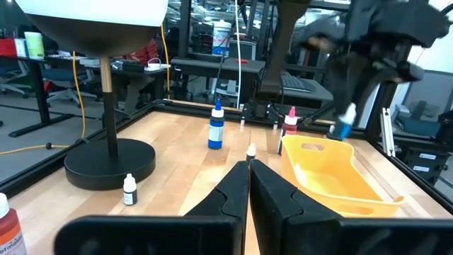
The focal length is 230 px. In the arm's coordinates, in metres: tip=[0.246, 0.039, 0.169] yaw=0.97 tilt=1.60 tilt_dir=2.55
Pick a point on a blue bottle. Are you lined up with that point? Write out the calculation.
Blue bottle: at (344, 124)
Going straight down, the gripper lands: below the image
Error right in the image ≈ 0.151 m
Error up in the image ≈ 0.203 m
Image right, in the arm's axes = (cos(yaw), sin(yaw)) = (cos(0.97), sin(0.97)) = (0.565, 0.825)
Image up, in the arm's axes = (-sin(yaw), cos(yaw)) = (-0.825, 0.565)
Move = error right × image right + error up × image up = 0.151 × (0.565, 0.825) + 0.203 × (-0.825, 0.565) = (-0.082, 0.239) m
Goal = tip + move = (0.246, 0.039) + (-0.082, 0.239) = (0.164, 0.278) m
Length of the move = √((-0.082)² + 0.239²) = 0.253 m
Lined up (within 0.02 m)? 0.253 ≥ 0.02, so no
